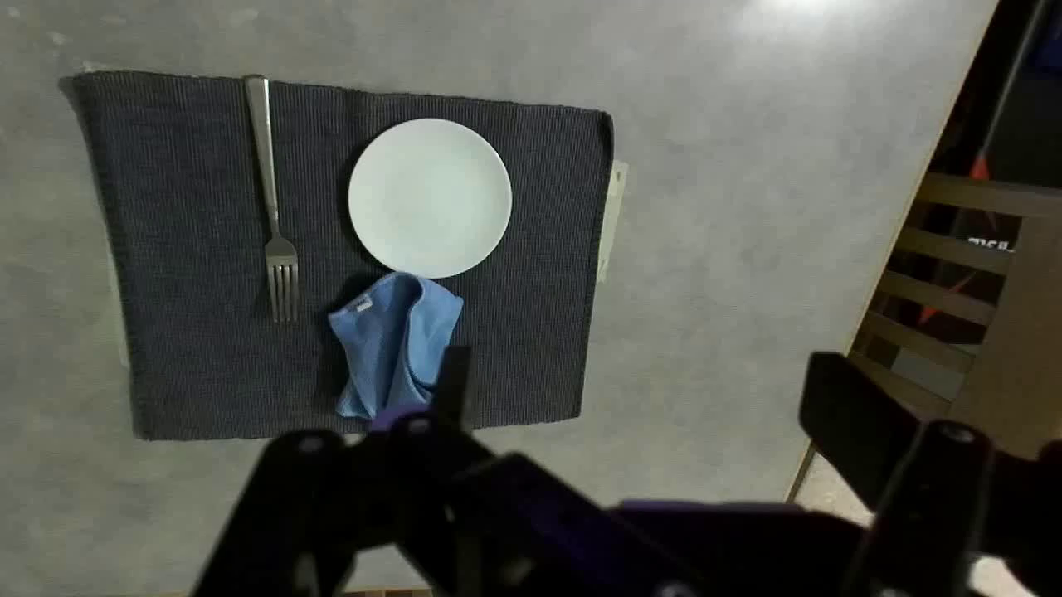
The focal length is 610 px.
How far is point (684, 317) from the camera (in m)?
0.649
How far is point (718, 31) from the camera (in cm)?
53.1
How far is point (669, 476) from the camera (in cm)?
73.7
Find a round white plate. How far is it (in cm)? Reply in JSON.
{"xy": [430, 197], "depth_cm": 53.0}
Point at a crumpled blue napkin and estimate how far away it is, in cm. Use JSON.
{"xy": [394, 340], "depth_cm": 55.9}
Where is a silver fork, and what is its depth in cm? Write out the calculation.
Position in the image: (264, 153)
Endpoints: (260, 76), (288, 321)
Apparent size = √((288 − 260)² + (321 − 76)²) = 247 px
Actual size ≈ 20.9 cm
Depth = focal length × actual size / apparent size = 610 × 20.9 / 247 = 51.6 cm
